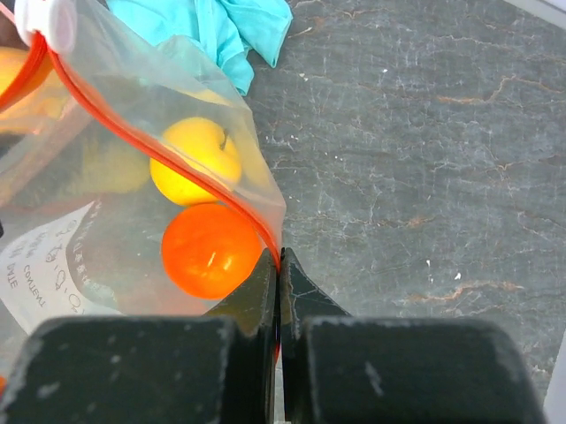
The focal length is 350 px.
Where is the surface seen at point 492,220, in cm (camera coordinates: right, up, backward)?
(28.6, -1.0, -46.7)

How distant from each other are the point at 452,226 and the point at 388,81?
0.209 meters

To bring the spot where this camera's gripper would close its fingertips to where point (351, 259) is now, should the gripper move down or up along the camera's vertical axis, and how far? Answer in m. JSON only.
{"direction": "down", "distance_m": 0.042}

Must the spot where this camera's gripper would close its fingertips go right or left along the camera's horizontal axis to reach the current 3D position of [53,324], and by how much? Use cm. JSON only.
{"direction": "left", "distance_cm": 2.1}

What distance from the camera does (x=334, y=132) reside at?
1.427 ft

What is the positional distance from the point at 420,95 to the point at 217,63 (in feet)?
0.869

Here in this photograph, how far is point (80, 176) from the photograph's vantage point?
384mm

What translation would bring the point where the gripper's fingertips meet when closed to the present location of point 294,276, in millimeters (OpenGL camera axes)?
(6, -3, 42)

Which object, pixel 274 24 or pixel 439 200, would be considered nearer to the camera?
pixel 274 24

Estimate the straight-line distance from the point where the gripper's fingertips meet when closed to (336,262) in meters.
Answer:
0.297

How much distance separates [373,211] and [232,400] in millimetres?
420

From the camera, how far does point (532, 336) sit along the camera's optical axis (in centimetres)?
47.6

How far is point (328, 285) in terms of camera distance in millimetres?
433

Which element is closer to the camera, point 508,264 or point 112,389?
point 112,389

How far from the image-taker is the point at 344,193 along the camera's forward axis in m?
0.437

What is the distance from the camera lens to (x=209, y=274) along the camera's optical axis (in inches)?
10.15

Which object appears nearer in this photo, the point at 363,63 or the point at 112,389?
the point at 112,389

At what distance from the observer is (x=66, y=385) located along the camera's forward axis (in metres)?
0.031

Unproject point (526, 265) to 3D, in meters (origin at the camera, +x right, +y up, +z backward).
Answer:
(0.339, -0.073, -0.475)

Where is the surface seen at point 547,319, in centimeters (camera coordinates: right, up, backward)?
(37.2, -14.9, -48.0)

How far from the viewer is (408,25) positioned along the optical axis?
45.0cm

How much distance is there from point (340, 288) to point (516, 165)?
299mm

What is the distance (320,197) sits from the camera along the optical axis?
43.2 centimetres

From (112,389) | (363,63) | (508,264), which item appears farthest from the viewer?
(508,264)

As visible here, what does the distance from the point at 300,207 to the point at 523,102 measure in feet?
1.147

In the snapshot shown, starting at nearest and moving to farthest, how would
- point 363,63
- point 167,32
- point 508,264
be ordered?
point 167,32 < point 363,63 < point 508,264

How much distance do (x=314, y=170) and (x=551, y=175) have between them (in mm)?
343
